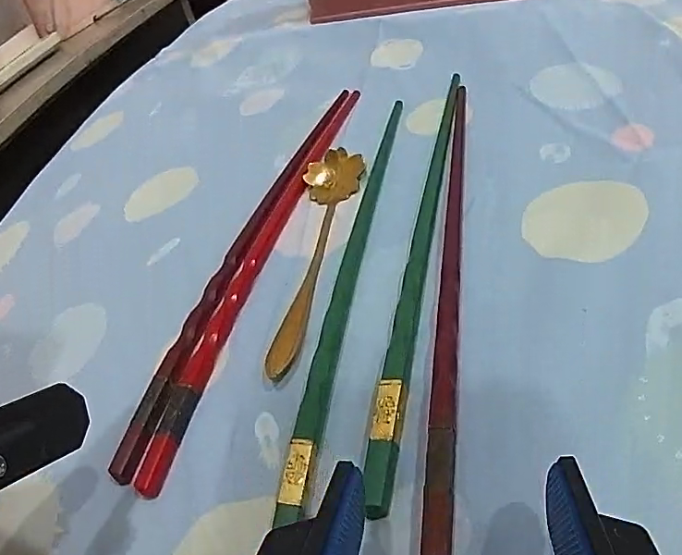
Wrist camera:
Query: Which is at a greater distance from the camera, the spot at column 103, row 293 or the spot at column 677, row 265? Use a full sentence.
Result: Measured from the camera, the farther of the spot at column 103, row 293 and the spot at column 677, row 265 is the spot at column 103, row 293.
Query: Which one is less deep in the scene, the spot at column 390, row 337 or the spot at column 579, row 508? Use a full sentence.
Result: Checking the spot at column 390, row 337 against the spot at column 579, row 508, the one with less depth is the spot at column 579, row 508.
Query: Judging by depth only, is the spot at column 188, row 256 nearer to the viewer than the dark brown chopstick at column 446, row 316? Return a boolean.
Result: False
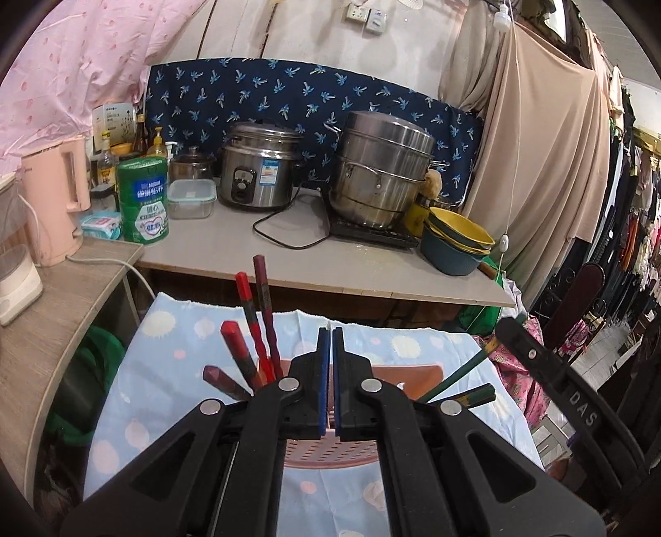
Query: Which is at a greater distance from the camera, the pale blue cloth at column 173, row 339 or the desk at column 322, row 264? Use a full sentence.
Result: Measured from the camera, the farther of the pale blue cloth at column 173, row 339 and the desk at column 322, row 264 is the desk.
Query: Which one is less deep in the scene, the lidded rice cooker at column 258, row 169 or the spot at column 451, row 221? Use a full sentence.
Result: Checking the lidded rice cooker at column 258, row 169 against the spot at column 451, row 221, the one with less depth is the lidded rice cooker at column 258, row 169.
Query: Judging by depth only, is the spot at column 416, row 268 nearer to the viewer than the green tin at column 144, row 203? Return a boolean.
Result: False
